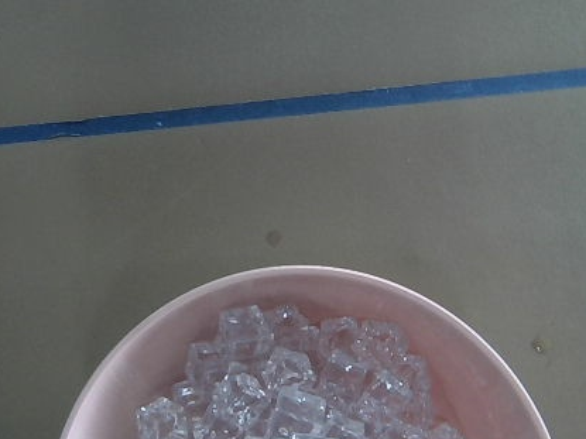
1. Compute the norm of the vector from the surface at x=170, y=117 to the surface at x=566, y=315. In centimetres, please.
~24.1 cm.
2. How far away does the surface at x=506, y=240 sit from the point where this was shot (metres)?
~0.358 m.
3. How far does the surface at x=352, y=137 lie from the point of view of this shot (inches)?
~14.3 in.
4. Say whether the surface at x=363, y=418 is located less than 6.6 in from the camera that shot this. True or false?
False.
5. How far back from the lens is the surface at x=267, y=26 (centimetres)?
~37.0 cm.
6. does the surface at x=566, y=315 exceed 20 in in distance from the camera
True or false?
False.
